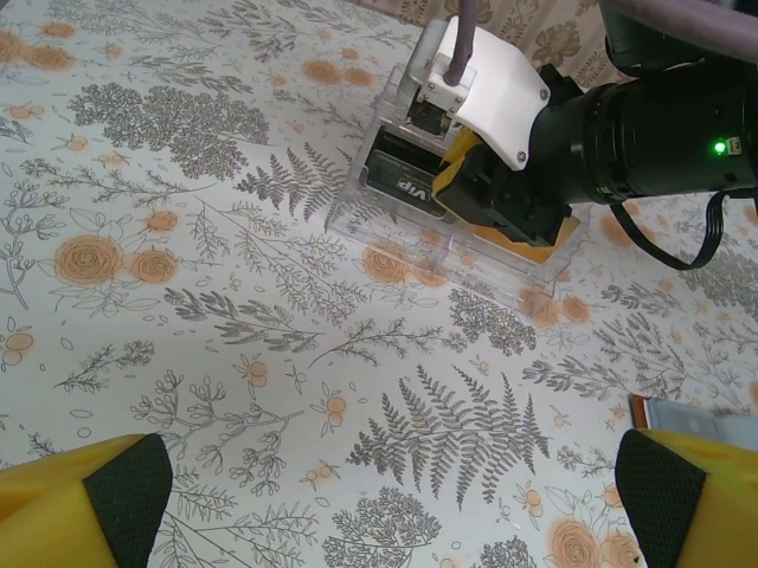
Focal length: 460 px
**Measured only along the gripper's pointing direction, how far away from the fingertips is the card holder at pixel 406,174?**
12.1 in

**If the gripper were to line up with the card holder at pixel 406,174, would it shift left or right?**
Right

